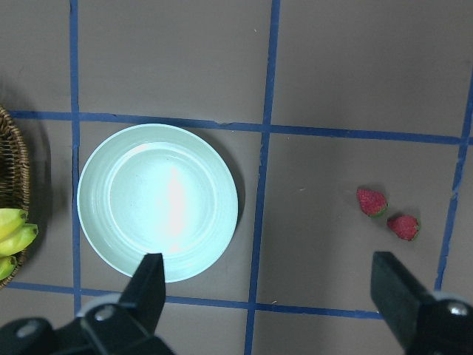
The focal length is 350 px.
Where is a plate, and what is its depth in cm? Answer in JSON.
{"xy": [157, 191], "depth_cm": 43.4}
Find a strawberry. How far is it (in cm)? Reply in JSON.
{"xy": [373, 203], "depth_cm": 40.4}
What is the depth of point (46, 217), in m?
0.45
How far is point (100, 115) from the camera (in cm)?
42.7
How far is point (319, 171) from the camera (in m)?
0.43
